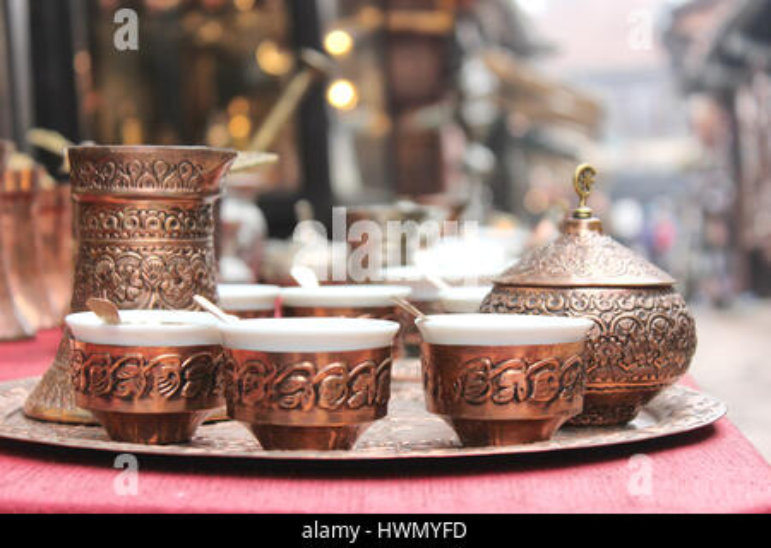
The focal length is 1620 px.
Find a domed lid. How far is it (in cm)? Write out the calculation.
Position in the image: (583, 254)
Edge pixels: (501, 274), (674, 279)
Size in pixels = sqrt((674 - 501)^2 + (279 - 274)^2) = 173 px
True size ≈ 7.3 cm
Distance = focal length * true size / size in pixels = 1620 * 7.3 / 173 = 68.4 cm
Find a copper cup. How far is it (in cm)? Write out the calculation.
Position in the image: (307, 379)
Edge pixels: (225, 382), (389, 375)
Size in pixels = sqrt((389 - 225)^2 + (382 - 375)^2) = 164 px
True size ≈ 6.0 cm
Distance = focal length * true size / size in pixels = 1620 * 6.0 / 164 = 59.3 cm
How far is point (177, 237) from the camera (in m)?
0.68
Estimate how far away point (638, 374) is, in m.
0.66
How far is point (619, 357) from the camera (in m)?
0.66
